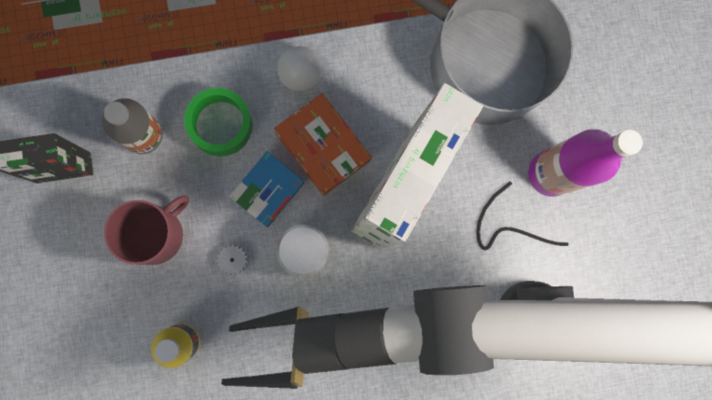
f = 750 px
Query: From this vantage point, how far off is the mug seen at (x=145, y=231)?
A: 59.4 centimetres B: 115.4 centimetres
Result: B: 115.4 centimetres
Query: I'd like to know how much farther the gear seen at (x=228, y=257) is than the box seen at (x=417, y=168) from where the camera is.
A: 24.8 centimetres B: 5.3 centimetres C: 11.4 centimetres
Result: A: 24.8 centimetres
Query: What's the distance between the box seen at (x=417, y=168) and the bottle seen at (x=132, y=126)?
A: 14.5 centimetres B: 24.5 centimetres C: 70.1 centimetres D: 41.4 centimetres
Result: D: 41.4 centimetres
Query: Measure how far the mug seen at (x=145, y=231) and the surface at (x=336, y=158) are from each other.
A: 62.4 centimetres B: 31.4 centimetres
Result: B: 31.4 centimetres
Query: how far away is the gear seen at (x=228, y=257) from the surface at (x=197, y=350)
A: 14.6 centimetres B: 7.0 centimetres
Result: A: 14.6 centimetres
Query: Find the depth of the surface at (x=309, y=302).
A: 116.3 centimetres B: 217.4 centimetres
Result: A: 116.3 centimetres
